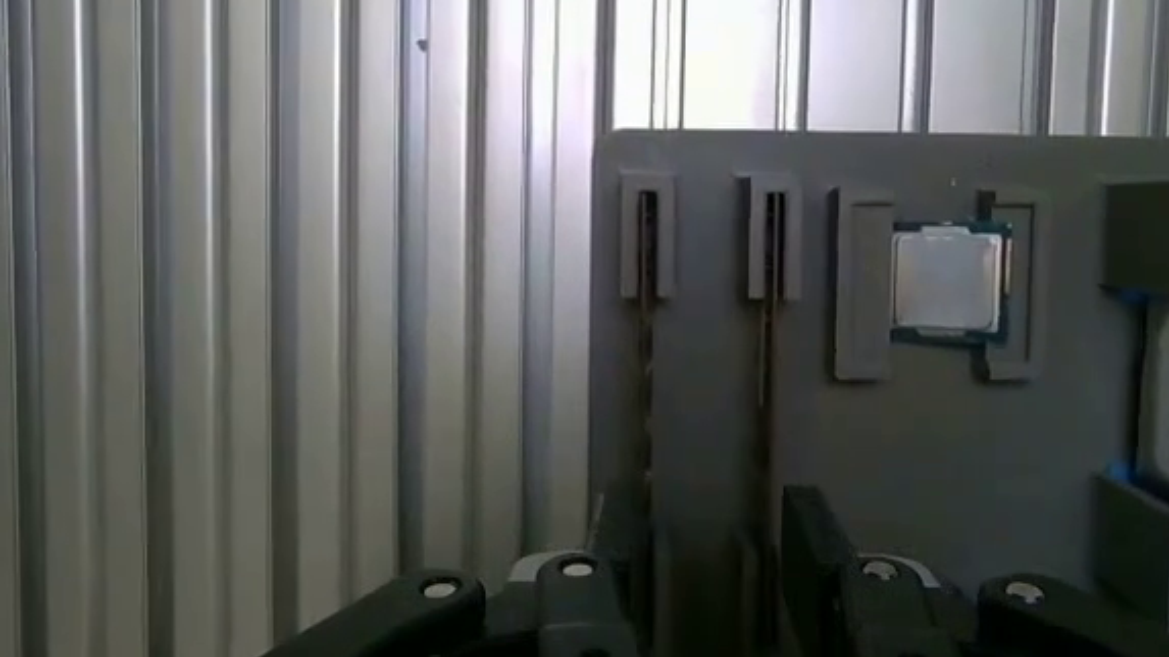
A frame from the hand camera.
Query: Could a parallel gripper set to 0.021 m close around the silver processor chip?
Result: no
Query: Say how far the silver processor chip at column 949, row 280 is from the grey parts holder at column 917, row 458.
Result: 0.057 m
